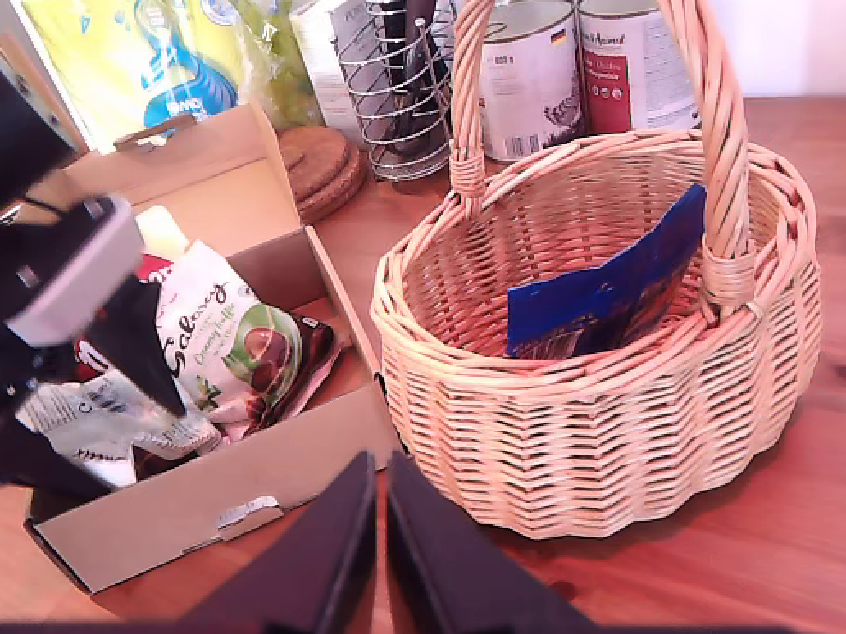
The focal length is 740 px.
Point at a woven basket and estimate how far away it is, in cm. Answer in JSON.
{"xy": [592, 444], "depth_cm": 30.9}
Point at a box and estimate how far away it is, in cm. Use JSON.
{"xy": [220, 179], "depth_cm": 69.9}
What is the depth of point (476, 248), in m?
0.423
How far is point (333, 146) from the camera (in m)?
0.743
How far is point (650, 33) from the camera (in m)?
0.577
